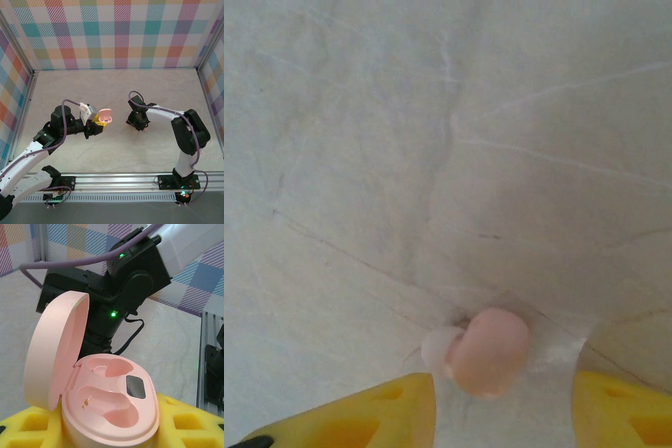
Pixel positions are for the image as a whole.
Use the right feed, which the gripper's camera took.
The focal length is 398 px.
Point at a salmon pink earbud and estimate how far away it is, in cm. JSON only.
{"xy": [489, 350], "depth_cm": 8.8}
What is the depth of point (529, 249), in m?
0.085
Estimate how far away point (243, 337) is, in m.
0.129
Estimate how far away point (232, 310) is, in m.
0.125
